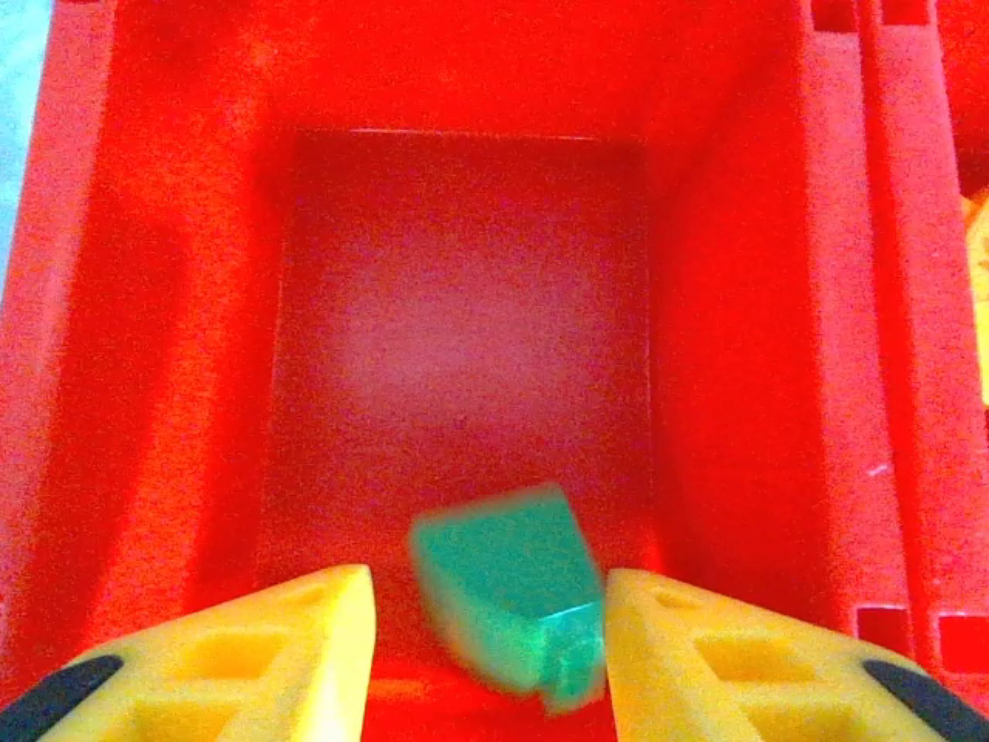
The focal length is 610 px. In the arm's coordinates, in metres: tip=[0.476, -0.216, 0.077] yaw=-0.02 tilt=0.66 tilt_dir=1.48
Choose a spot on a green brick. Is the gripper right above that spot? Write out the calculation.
Green brick: pixel (509, 595)
Going straight down, the gripper lands at: (483, 583)
Offset right in the picture ≈ 0.005 m
Offset up in the picture ≈ -0.002 m
Picture right, in the arm's axes = (cos(yaw), sin(yaw)) = (cos(-0.02), sin(-0.02)) = (1.000, -0.020)
Picture up, in the arm's axes = (-sin(yaw), cos(yaw)) = (0.020, 1.000)
Move = offset right · picture right + offset up · picture up = 0.005 · (1.000, -0.020) + (-0.002) · (0.020, 1.000) = (0.005, -0.002) m
Target = tip + move = (0.476, -0.216) + (0.005, -0.002) = (0.481, -0.218) m
Length of the move = √(0.005² + (-0.002)²) = 0.005 m
Lined up (within 0.02 m)? 0.005 < 0.02, so yes
